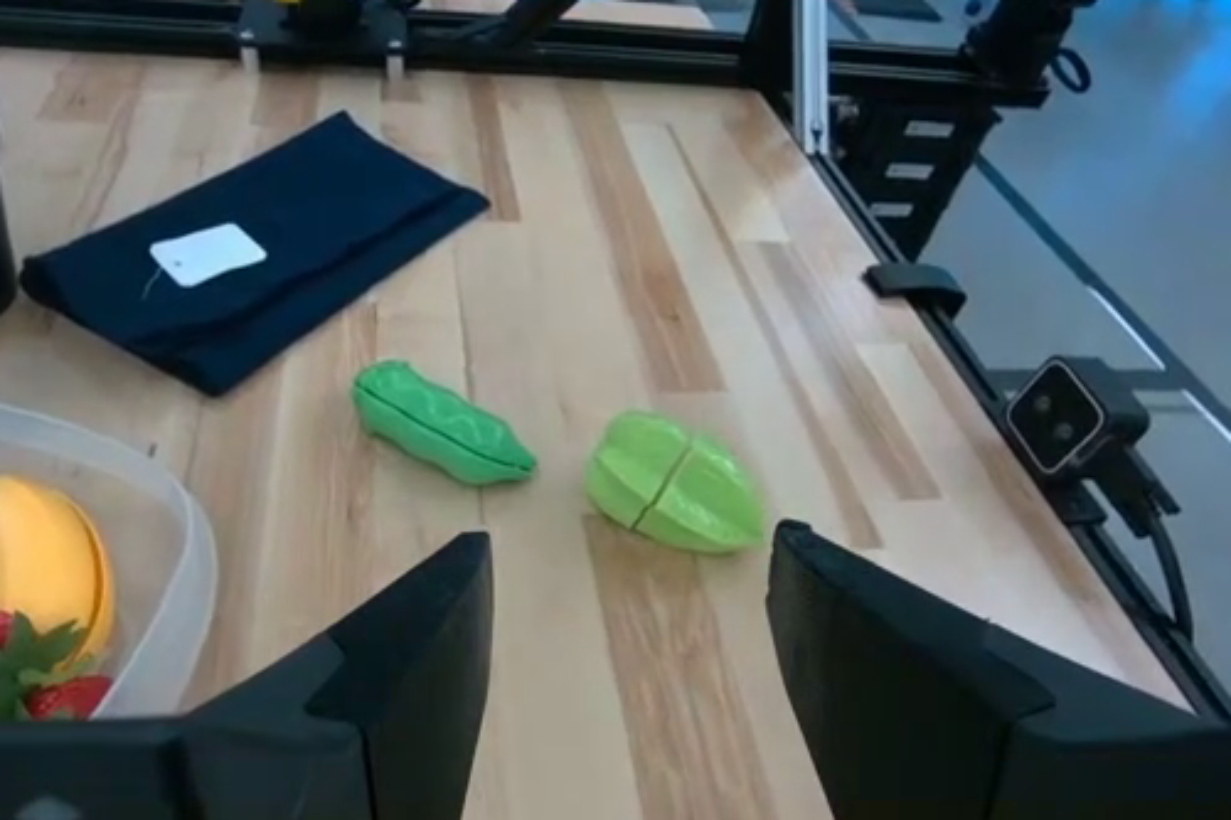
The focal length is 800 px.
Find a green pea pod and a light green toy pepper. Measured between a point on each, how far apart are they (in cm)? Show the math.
Green pea pod: pixel (449, 432), depth ≈ 33.8 cm
Light green toy pepper: pixel (673, 488), depth ≈ 32.0 cm
Gap across the image ≈ 9.5 cm
Depth gap = 33.8 - 32.0 = 1.8 cm
Total distance = √(gap across the image² + depth gap²) = √(9.5² + 1.8²) = 9.7 cm
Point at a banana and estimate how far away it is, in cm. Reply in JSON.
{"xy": [33, 540], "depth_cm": 26.3}
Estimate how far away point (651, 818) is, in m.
0.263
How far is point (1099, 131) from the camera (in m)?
3.014
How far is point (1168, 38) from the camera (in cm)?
391.3
